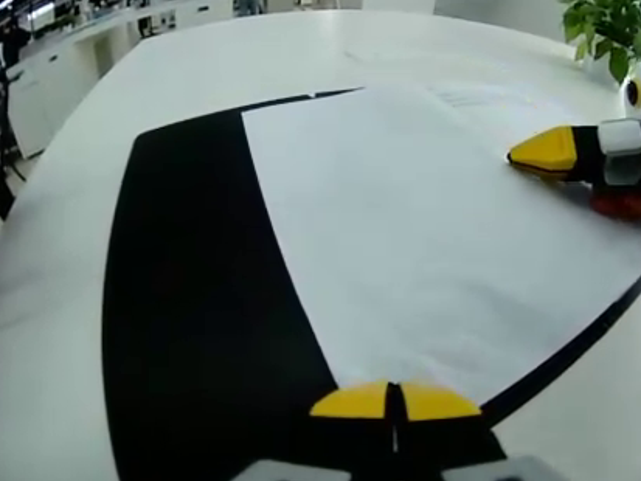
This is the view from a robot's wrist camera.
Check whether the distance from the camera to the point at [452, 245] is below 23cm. yes
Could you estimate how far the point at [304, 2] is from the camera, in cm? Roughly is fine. 417cm
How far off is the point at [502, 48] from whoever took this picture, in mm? 595mm
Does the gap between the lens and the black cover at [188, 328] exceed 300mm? no
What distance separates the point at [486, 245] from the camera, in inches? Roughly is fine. 6in
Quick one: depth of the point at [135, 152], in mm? 258mm
